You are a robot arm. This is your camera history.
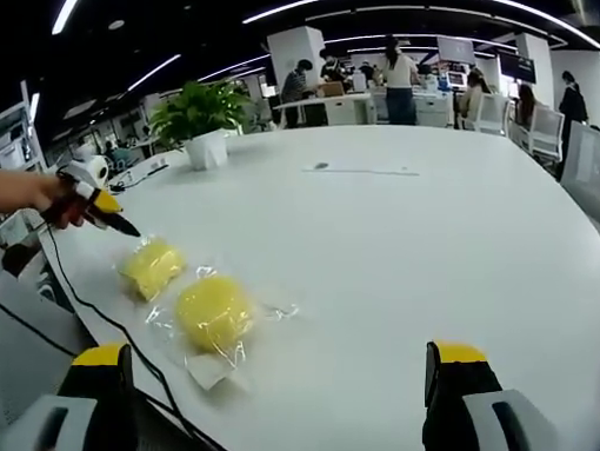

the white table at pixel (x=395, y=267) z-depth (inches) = 11.1
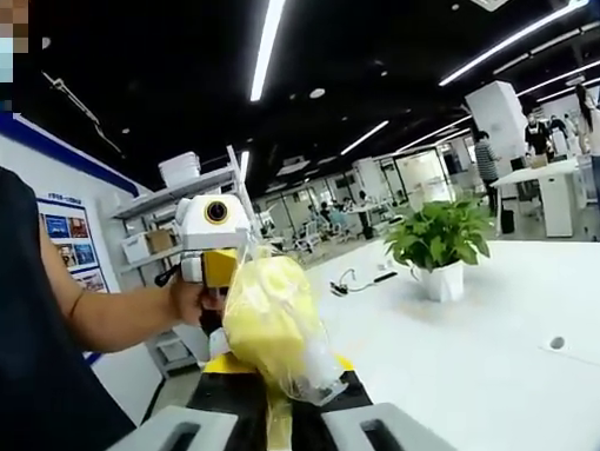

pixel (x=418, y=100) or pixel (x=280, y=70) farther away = pixel (x=418, y=100)
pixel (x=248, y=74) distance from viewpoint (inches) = 93.4
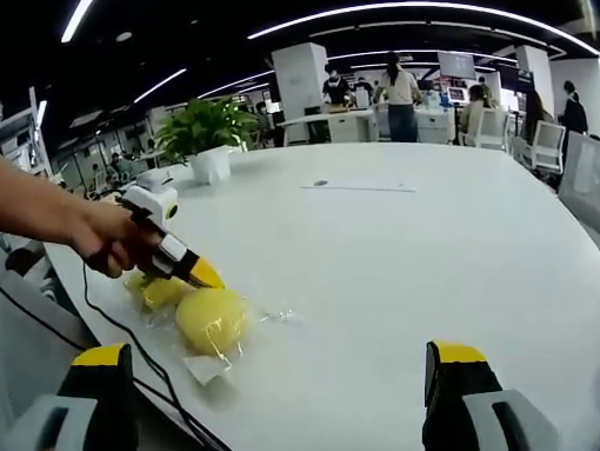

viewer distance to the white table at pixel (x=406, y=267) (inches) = 12.2
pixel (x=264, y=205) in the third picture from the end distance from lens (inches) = 19.2
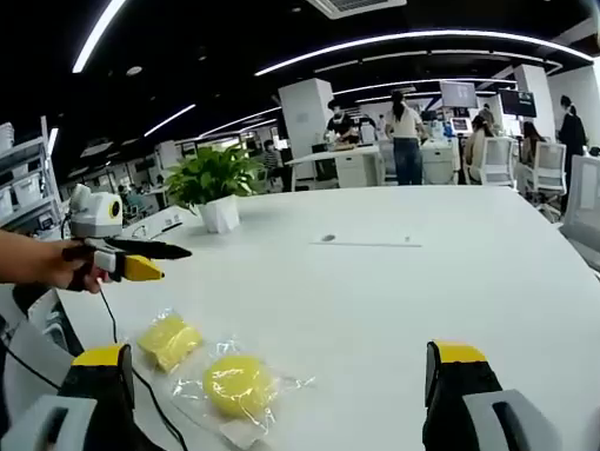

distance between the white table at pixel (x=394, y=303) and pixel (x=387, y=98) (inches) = 270.9
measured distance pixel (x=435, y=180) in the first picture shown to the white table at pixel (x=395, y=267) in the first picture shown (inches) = 11.4
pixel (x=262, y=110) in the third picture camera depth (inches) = 212.7
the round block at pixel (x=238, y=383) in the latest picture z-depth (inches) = 8.9
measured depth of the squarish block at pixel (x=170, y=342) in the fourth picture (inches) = 12.1
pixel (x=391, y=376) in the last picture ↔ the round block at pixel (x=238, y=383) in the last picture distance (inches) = 7.0
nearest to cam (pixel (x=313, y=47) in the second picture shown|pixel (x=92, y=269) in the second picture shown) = pixel (x=92, y=269) in the second picture shown
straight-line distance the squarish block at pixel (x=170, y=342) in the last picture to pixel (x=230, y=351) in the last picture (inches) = 3.7
